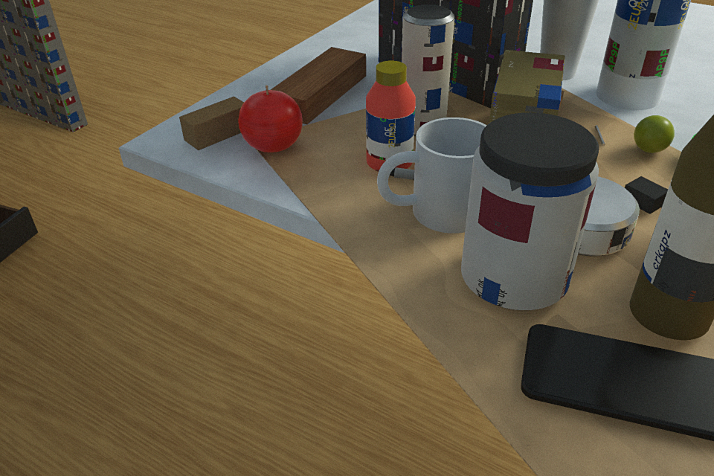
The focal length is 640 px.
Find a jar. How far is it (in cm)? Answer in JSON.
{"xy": [528, 209], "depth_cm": 44.4}
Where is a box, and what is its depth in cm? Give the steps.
Location: (212, 123)
Endpoints: (208, 106), (221, 140)
Size in pixels = sqrt((221 - 208)**2 + (140 - 106)**2) = 36 px
Real size ~ 4.0 cm
Depth = focal length * real size / size in pixels = 640 * 4.0 / 36 = 71.1 cm
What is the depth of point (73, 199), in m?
1.712
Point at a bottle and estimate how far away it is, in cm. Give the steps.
Location: (389, 115)
Endpoints: (366, 115), (414, 115)
Size in pixels = 414 - 366 = 48 px
Real size ~ 4.8 cm
Depth = focal length * real size / size in pixels = 640 * 4.8 / 48 = 64.0 cm
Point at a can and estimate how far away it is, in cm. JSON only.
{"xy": [428, 59], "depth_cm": 66.5}
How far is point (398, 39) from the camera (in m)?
0.842
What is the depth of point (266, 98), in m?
0.671
